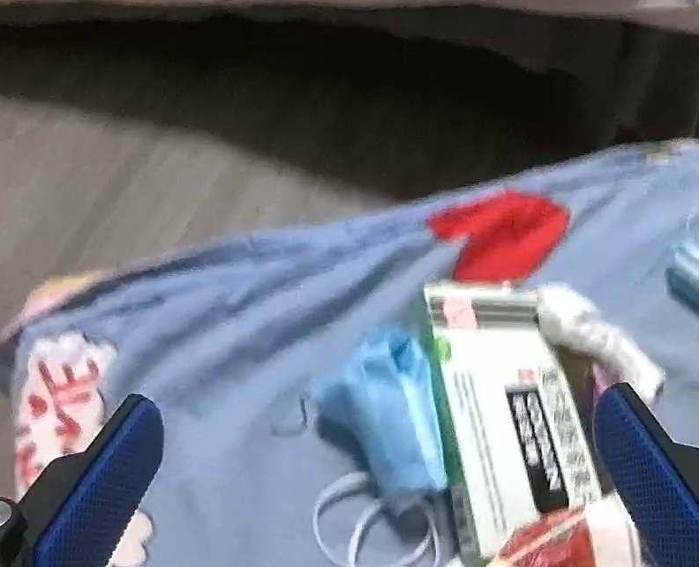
The depth of the spot at pixel (481, 417) is 0.224 metres.
In camera coordinates, the spot at pixel (221, 177) has a depth of 0.665 metres.
Along the camera's viewing axis, the spot at pixel (207, 189) is 0.656 metres out.
Of the spot at pixel (124, 313) and the spot at pixel (430, 508), the one in front from the camera's view is the spot at pixel (430, 508).
By my estimate, the spot at pixel (326, 350) is 0.282 metres from the camera.
Seen from the camera, the spot at pixel (190, 180) lies at a depth of 0.664 metres.
The actual distance between the spot at pixel (221, 177) and the spot at pixel (124, 313) is close to 0.411 metres.
